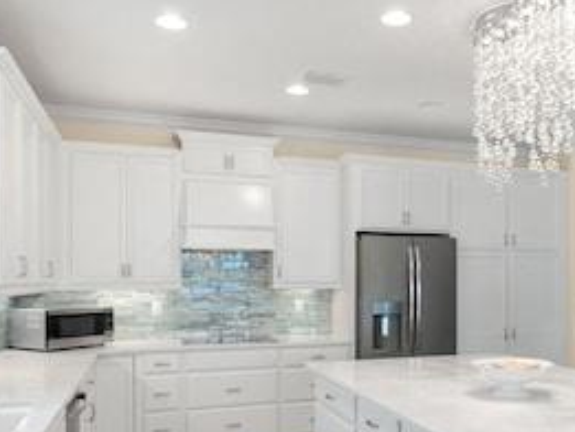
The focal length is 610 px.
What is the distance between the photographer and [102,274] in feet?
15.5

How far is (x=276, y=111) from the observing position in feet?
16.1

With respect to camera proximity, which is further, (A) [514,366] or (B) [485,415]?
(A) [514,366]

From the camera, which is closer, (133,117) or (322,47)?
(322,47)

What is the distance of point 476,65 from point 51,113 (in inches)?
127

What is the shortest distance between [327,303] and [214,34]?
271 cm

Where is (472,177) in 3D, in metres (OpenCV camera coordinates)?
(1.63, -0.32, 5.17)

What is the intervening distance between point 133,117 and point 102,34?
162 cm

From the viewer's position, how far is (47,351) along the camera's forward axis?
4.10m

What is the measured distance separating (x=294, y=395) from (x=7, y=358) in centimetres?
198

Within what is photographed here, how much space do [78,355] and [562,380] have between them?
2.89m

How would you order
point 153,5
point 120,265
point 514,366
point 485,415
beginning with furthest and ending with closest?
1. point 120,265
2. point 153,5
3. point 514,366
4. point 485,415

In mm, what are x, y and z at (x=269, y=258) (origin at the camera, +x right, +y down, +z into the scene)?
(-111, 391, 5276)

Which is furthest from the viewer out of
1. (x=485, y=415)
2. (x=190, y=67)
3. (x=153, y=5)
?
(x=190, y=67)

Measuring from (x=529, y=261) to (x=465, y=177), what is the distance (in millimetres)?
976

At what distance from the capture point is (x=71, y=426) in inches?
115

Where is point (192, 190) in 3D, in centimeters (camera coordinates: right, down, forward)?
(-68, -17, 491)

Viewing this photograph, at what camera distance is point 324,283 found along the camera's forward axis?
5058mm

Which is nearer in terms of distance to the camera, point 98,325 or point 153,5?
point 153,5

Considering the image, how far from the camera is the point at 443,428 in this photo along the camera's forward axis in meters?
1.86

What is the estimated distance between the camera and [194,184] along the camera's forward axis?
4920 millimetres

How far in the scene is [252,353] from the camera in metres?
4.69

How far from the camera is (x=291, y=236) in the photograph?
5.04 metres
